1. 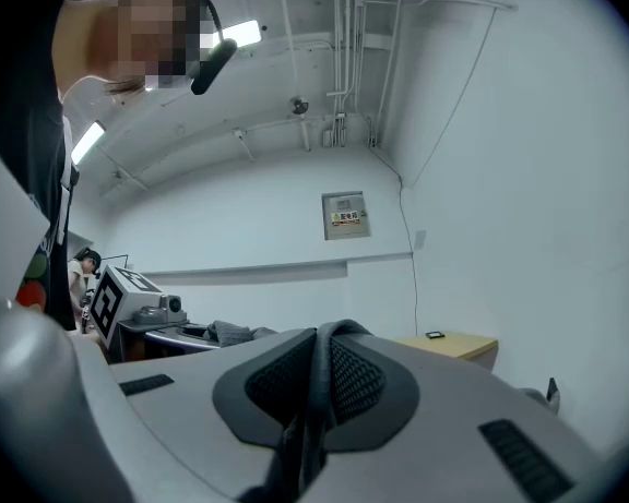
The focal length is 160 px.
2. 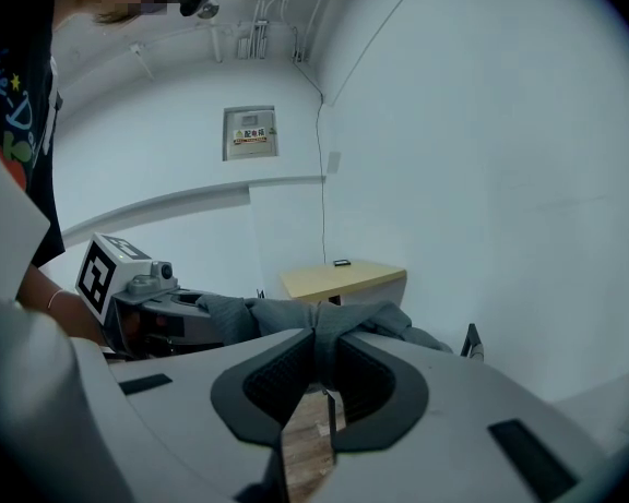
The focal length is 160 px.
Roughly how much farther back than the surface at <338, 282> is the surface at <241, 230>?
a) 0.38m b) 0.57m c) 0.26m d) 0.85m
b)

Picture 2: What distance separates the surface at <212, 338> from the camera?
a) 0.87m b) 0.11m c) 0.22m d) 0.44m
b)

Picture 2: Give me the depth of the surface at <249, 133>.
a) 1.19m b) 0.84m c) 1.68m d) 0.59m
a)

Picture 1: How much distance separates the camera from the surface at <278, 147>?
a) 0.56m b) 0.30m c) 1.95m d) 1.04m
c)

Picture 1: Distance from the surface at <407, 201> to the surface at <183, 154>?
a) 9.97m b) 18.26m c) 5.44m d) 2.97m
d)

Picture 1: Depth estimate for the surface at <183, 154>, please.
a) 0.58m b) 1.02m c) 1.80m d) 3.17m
c)

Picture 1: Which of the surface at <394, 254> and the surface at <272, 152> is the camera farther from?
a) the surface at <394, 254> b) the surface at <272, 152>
b)

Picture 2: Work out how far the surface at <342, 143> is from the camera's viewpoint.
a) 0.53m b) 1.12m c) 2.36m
b)

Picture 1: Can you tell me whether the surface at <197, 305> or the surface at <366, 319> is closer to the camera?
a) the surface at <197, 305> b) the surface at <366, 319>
b)

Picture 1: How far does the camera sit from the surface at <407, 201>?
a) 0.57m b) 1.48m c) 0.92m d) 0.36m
b)

